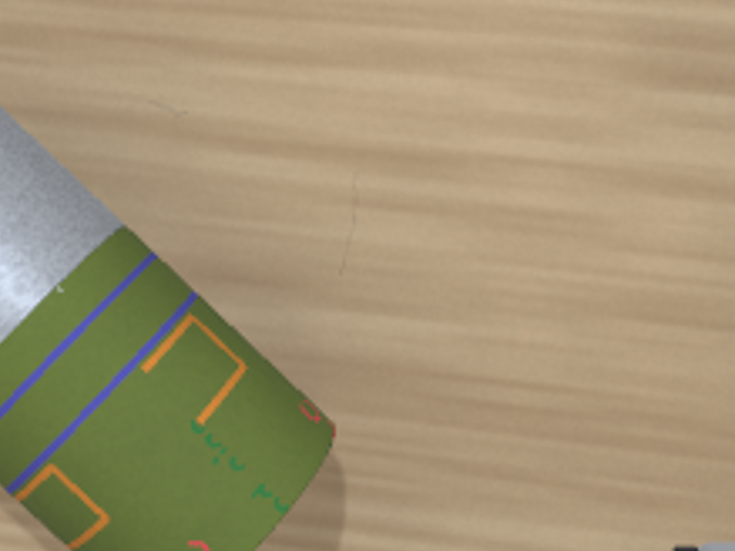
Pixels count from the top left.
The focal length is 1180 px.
which is nearer, the surface at (x=135, y=65) or the battery at (x=58, y=351)
=> Out of the surface at (x=135, y=65) and the battery at (x=58, y=351), closest to the camera is the battery at (x=58, y=351).
What's the z-distance of the surface at (x=162, y=273) from the camera? (Unit: millimetres)
=> The camera's distance to the surface at (x=162, y=273) comes out to 138 millimeters.
Is the surface at (x=35, y=58) more than 300 millimeters from where the picture was taken?
=> No
distance camera the surface at (x=548, y=374)
(Unit: millimetres)
=> The estimated depth of the surface at (x=548, y=374) from the camera is 156 millimeters.
please estimate depth for the surface at (x=276, y=250)
(Unit: millimetres)
=> Looking through the camera, the surface at (x=276, y=250) is about 155 millimeters away.
What is the direct line distance between the surface at (x=35, y=58) and the battery at (x=58, y=351)? (Unit: millimetres)
=> Measured in 3D, the distance from the surface at (x=35, y=58) to the battery at (x=58, y=351) is 45 millimeters.
